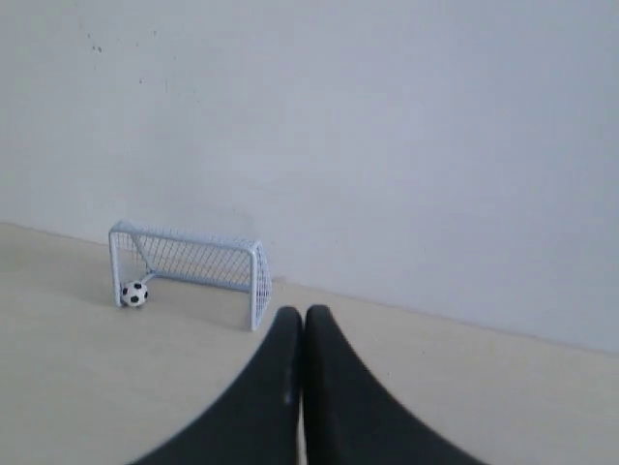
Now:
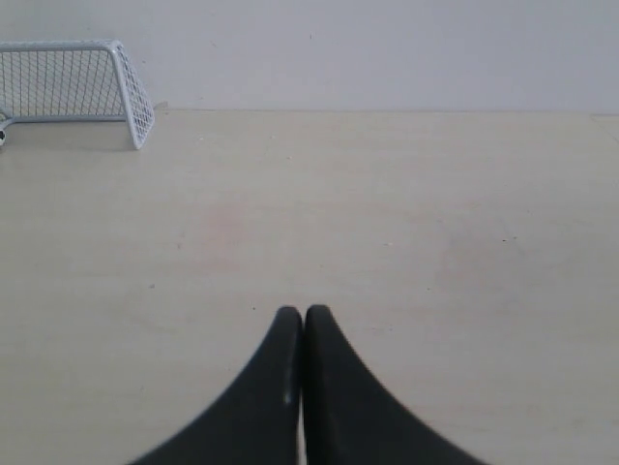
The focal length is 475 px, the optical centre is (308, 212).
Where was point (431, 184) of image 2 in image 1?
[535, 441]
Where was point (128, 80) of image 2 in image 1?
[259, 273]
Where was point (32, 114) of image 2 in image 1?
[171, 272]
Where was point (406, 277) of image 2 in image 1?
out of view
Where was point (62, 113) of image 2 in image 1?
[196, 275]
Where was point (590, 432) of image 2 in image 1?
out of view
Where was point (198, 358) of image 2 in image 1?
out of view
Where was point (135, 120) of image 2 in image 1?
[257, 305]
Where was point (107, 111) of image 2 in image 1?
[234, 281]
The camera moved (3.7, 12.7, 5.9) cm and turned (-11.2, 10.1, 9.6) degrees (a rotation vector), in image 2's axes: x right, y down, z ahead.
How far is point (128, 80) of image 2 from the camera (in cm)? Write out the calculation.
In image 1: (259, 273)
Lens distortion: small
With the camera's turn undone = (259, 273) rotated by (11.2, -10.1, -9.6) degrees = (176, 195)
Shift in y = 195 - 80 = 115 px
Pixels from centre = 195 - 212 = -17 px
Depth = (focal length * move down - pixels from centre * move ahead) / shift = (475 * 12.7 - (-17) * 5.9) / 115 = (6032.5 - (-100.3)) / 115 = 6132.8 / 115 = 53.3 cm
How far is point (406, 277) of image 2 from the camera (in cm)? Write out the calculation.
In image 1: out of view, so can't triangulate
Estimated depth ≈ 38.9 cm
